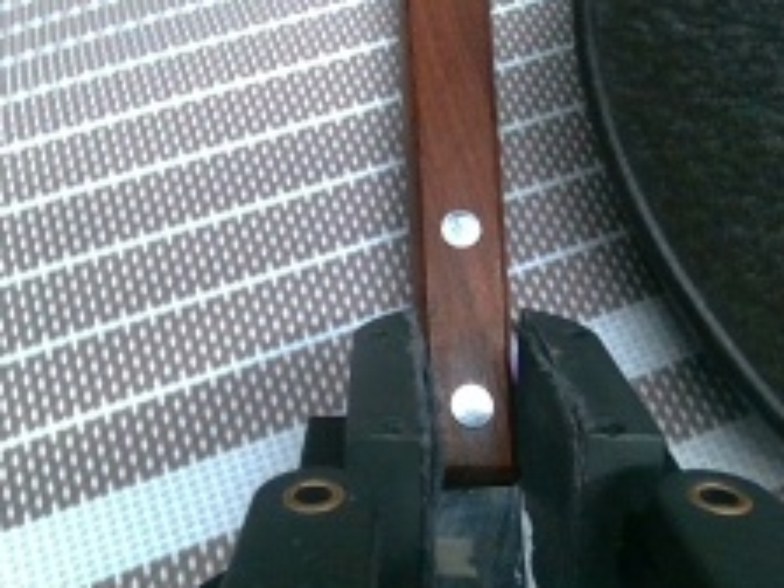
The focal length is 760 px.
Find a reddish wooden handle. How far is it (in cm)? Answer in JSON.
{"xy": [460, 295], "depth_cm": 9.6}
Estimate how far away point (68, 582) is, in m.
0.10
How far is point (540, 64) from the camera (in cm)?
13.7
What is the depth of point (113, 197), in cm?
12.4
